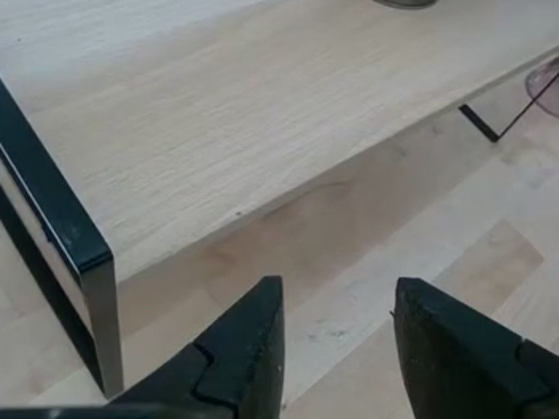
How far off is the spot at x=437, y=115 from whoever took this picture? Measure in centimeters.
In this image, the depth of the spot at x=437, y=115 is roughly 28.0 centimeters.
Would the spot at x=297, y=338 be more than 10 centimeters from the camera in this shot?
yes
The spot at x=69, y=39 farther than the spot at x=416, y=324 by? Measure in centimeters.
Along the optical axis, the spot at x=69, y=39 is offset behind the spot at x=416, y=324 by 14.9 centimeters.
